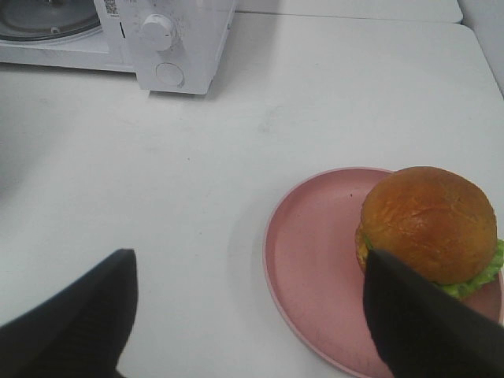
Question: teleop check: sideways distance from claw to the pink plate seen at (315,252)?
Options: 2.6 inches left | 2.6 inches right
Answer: 2.6 inches right

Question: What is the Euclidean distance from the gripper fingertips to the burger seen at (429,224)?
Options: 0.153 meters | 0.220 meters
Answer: 0.220 meters

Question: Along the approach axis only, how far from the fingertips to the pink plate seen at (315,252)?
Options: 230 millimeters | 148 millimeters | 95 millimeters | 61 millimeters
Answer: 230 millimeters

